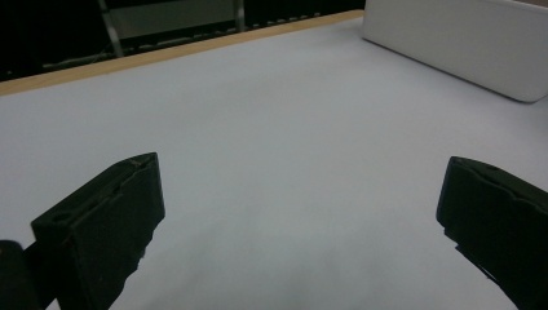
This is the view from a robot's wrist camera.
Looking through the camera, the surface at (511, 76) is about 31.3 centimetres away.
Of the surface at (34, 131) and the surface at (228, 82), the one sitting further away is the surface at (228, 82).
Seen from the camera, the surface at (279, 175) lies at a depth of 22.6 centimetres.
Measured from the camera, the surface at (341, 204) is 20.4 centimetres away.
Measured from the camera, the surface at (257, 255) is 17.3 centimetres away.
